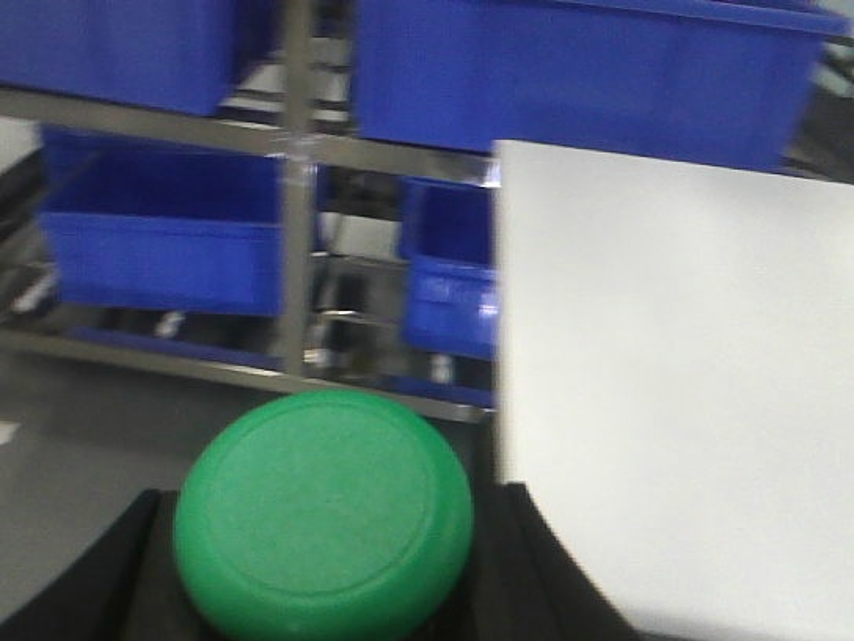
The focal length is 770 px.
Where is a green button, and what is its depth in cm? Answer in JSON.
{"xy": [325, 519], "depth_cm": 9.3}
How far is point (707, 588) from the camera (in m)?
0.422
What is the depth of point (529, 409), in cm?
51.5
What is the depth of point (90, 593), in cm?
8.7
